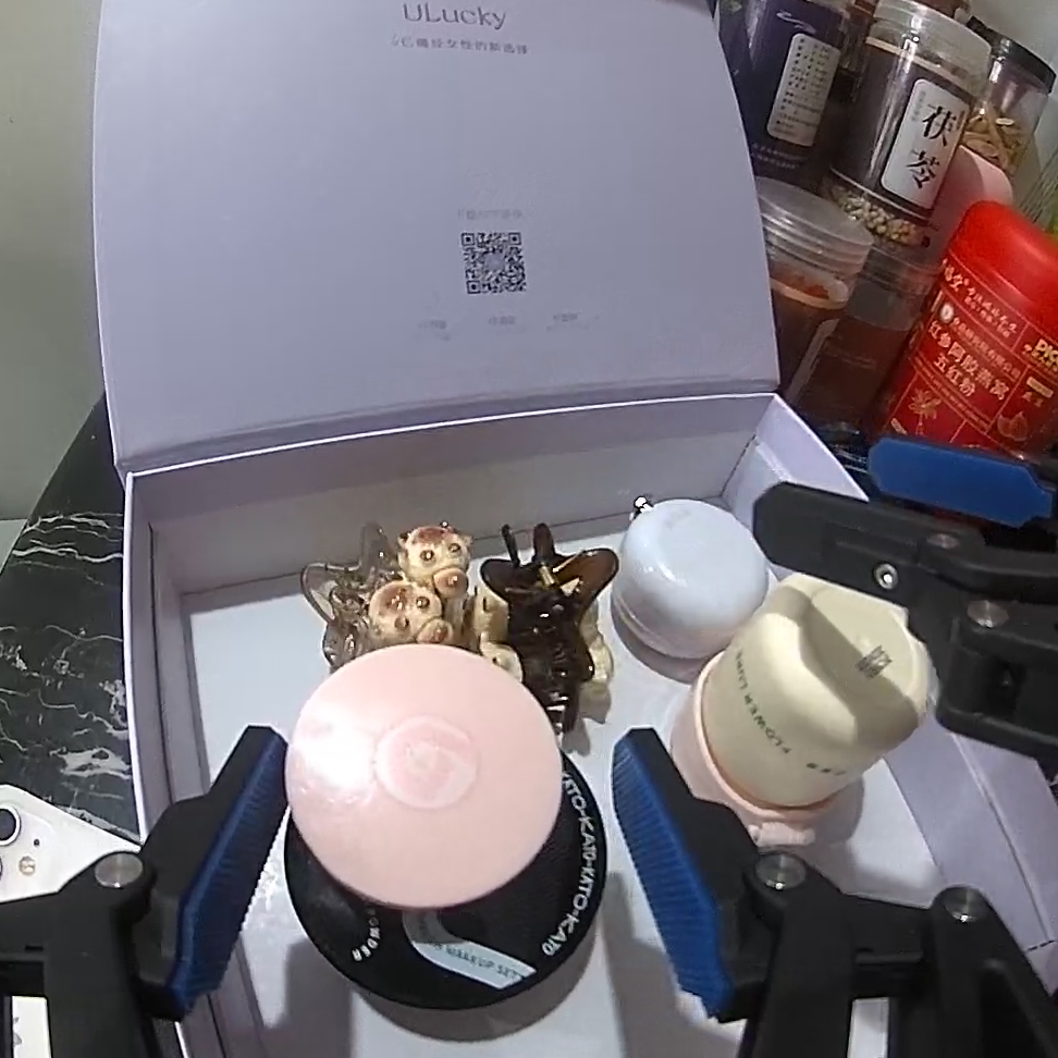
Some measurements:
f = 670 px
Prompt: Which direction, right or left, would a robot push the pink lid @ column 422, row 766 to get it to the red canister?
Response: Right.

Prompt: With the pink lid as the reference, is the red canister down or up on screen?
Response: Up.

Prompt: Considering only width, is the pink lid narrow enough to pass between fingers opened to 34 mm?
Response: No.

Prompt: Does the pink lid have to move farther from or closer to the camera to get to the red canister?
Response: Farther.

